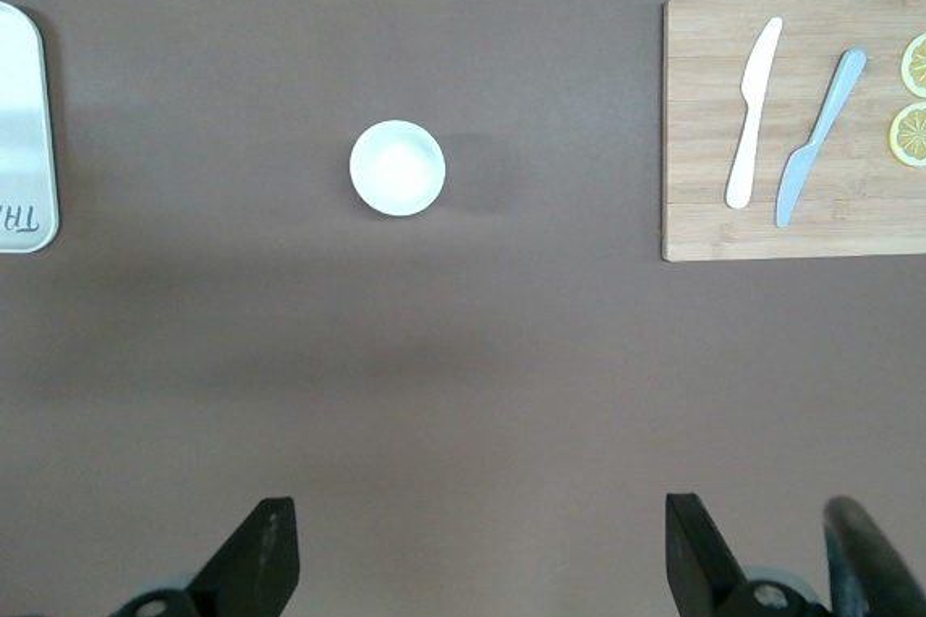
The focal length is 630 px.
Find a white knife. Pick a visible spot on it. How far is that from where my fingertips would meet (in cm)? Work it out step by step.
Where the fingertips would meet: pixel (480, 504), depth: about 16.4 cm
White knife: pixel (756, 70), depth: about 56.4 cm
Ahead = object depth - fingertip depth = 56.4 - 16.4 = 40.0 cm
Right of the fingertips: about 22.3 cm
Down from the fingertips: about -24.6 cm
Total distance = sqrt(ahead^2 + right^2 + down^2) = sqrt(40.0^2 + 22.3^2 + (-24.6)^2) = 52.0 cm
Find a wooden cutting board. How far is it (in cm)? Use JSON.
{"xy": [865, 204], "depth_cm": 59.3}
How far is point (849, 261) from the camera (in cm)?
60.9
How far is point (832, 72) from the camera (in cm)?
57.1
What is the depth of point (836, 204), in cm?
59.2
